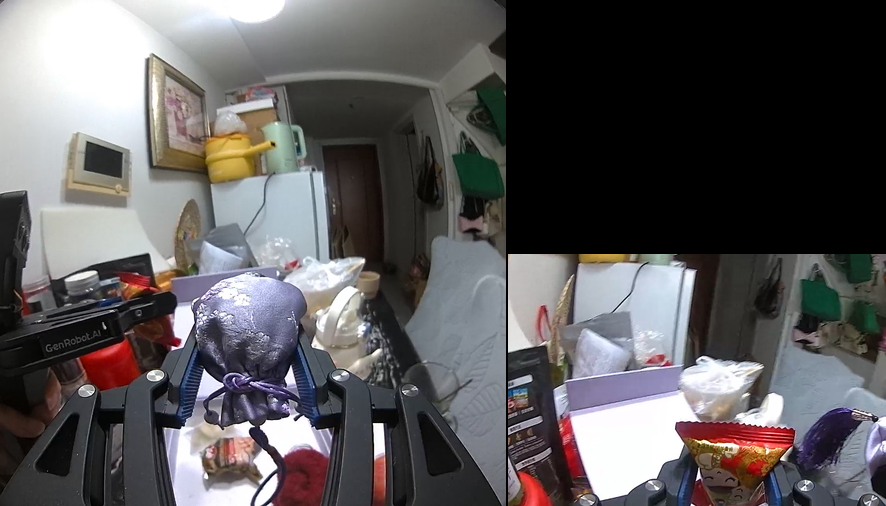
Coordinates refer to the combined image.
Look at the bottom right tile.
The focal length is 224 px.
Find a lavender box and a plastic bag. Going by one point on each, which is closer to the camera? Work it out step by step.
Lavender box: pixel (623, 386), depth ≈ 35.6 cm
Plastic bag: pixel (717, 386), depth ≈ 45.7 cm
Compare the depths: 35.6 < 45.7
Closer: lavender box
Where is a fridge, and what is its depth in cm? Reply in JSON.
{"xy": [640, 310], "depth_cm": 85.0}
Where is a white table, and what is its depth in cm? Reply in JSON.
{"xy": [626, 437], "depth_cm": 32.4}
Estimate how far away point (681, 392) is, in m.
0.451
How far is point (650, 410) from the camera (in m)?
0.384
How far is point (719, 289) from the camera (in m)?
3.712
